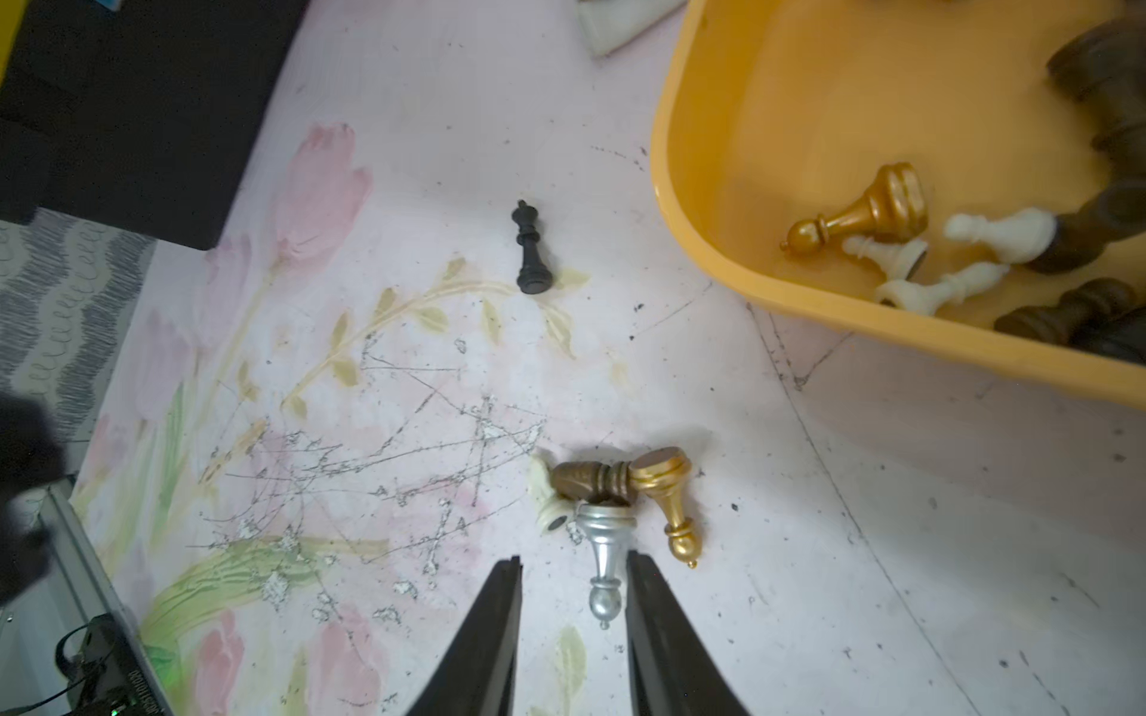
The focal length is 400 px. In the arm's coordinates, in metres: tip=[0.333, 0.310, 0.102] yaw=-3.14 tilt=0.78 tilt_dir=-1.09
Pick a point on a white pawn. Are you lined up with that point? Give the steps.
White pawn: pixel (921, 299)
Spot straight below the gripper: (651, 519)
Gap right in the image ≈ 0.094 m
Gap up in the image ≈ 0.073 m
Image right, in the arm's axes = (cos(yaw), sin(yaw)) = (cos(-3.14), sin(-3.14)) = (-1.000, -0.002)
Image up, in the arm's axes = (-sin(yaw), cos(yaw)) = (0.002, -1.000)
Move = gap right · image right + gap up · image up = 0.094 · (-1.000, -0.002) + 0.073 · (0.002, -1.000) = (-0.094, -0.073) m
New position = tip + move = (0.333, 0.310) + (-0.094, -0.073) = (0.239, 0.237) m
Distance to move = √((-0.094)² + (-0.073)²) = 0.119 m
Lined up (within 0.02 m)? 0.119 ≥ 0.02, so no
